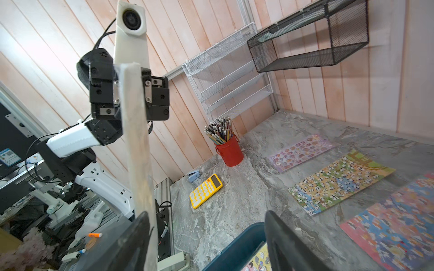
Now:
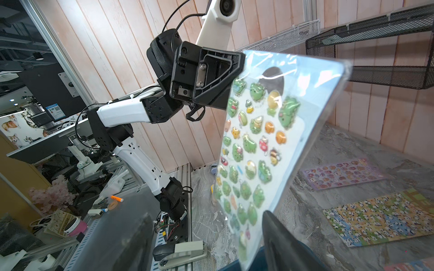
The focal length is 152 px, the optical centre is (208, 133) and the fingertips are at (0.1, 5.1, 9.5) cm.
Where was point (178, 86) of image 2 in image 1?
[99, 107]
